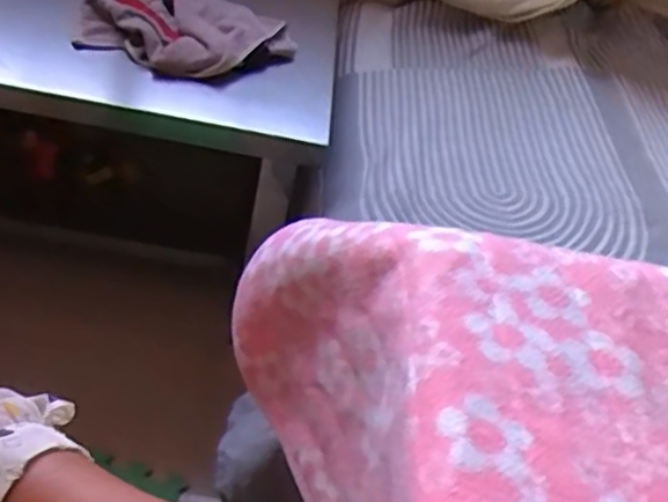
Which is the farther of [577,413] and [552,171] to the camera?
[552,171]

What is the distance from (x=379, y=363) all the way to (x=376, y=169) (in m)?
0.542

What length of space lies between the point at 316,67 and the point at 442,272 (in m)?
0.776

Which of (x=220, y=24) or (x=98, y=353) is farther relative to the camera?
(x=98, y=353)

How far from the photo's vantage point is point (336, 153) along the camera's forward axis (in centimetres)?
97.7

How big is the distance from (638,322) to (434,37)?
3.350 ft

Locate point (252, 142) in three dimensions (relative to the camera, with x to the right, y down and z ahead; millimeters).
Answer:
(-109, -145, 975)

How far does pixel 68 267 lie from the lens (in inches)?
51.06

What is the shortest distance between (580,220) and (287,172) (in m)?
0.393

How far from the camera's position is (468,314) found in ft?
1.343

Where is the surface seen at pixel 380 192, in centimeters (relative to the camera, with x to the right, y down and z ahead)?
(6.0, -7.7, 96.6)

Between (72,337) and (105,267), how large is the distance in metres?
0.161

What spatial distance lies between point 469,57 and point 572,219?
456 mm

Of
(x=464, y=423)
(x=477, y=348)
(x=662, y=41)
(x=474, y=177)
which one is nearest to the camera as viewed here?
(x=464, y=423)

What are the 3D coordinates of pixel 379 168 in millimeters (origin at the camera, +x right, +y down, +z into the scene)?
(60, -111, 982)

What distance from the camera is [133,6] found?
1.130 m

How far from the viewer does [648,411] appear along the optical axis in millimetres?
387

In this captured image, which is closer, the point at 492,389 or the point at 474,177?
the point at 492,389

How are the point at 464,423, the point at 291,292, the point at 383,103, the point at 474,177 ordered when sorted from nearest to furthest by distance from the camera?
the point at 464,423 → the point at 291,292 → the point at 474,177 → the point at 383,103

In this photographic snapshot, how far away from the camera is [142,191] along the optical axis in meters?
1.379

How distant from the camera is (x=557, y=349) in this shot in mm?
404

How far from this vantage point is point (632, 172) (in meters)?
1.068

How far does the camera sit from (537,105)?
1.200m
